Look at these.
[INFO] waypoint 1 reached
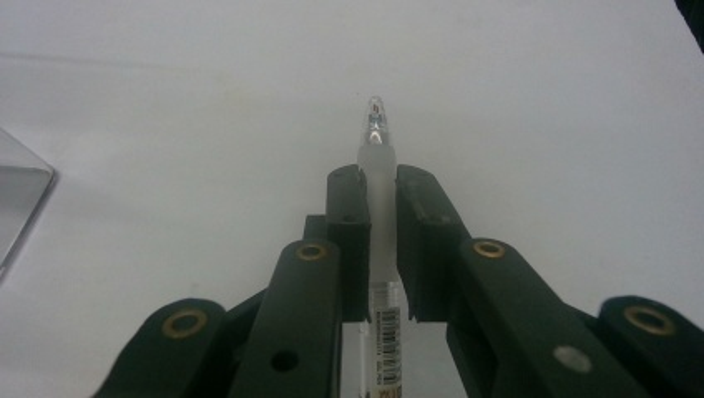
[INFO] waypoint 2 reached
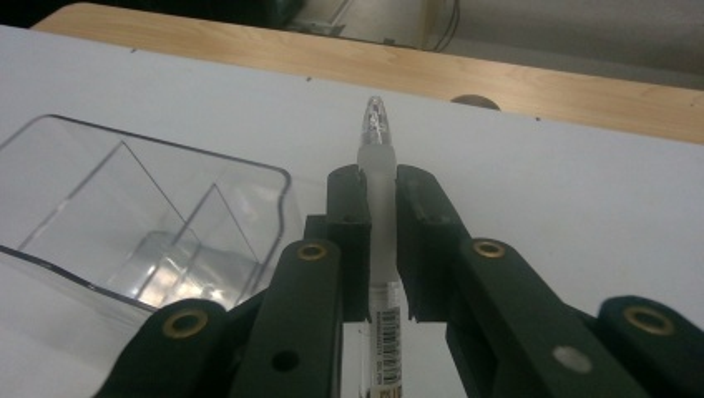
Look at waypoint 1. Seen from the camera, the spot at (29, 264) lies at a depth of 14cm.
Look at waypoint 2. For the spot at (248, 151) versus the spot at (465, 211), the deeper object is the spot at (248, 151).
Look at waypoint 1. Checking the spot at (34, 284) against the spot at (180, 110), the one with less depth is the spot at (34, 284).
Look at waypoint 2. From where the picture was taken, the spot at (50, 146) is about 17cm away.
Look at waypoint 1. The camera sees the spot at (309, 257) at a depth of 7cm.
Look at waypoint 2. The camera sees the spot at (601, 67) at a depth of 148cm.
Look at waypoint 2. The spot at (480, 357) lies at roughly 7cm from the camera.
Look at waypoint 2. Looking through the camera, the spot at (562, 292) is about 21cm away.
